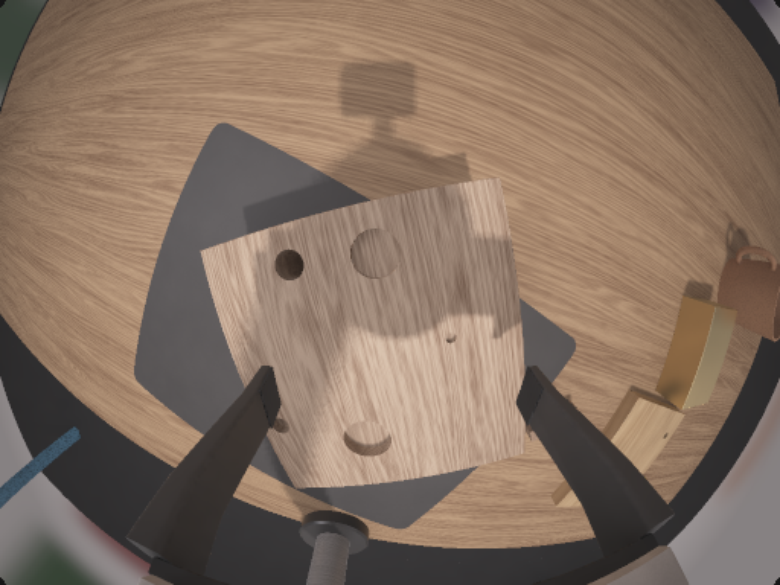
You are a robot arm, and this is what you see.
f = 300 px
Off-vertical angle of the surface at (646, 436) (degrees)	90 deg
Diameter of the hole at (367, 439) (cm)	3.2 cm
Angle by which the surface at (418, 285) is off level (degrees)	0 deg
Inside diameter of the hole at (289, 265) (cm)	1.7 cm
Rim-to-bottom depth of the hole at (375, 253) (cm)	0.5 cm
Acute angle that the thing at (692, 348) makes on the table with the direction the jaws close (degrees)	87 deg
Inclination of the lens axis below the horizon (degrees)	78 deg
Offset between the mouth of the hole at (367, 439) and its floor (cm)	1.0 cm
